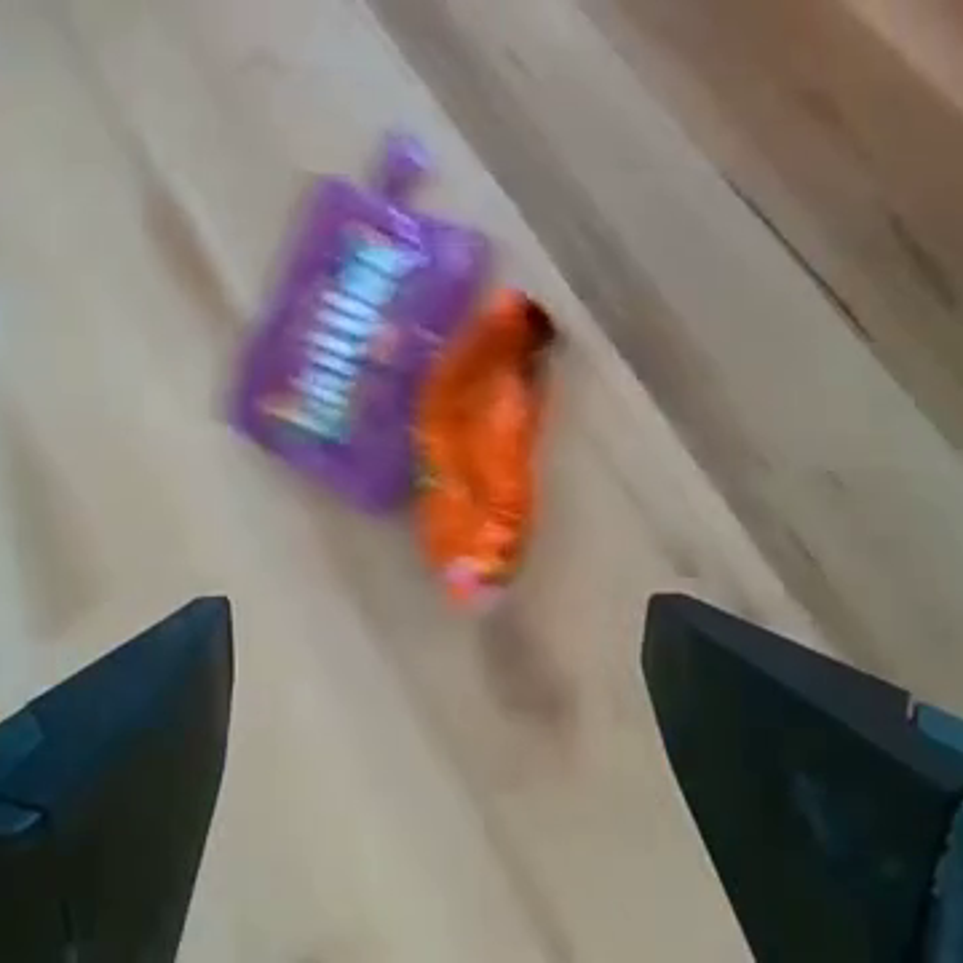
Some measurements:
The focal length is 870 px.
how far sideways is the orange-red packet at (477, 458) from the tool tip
Something like 0.6 in right.
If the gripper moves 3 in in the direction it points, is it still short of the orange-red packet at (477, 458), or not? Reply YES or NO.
YES
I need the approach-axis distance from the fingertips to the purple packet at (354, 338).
About 6.1 in, forward only.
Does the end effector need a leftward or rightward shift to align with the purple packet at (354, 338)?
Going by the photo, left.
